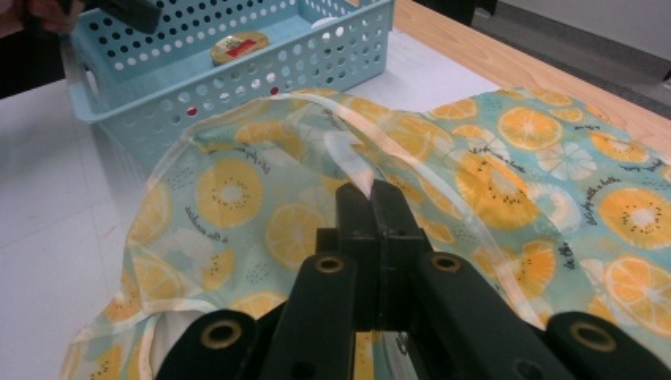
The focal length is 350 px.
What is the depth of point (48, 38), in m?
0.312
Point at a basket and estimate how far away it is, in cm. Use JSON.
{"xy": [168, 91], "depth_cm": 26.0}
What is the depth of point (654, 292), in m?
0.209
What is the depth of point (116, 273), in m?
0.259
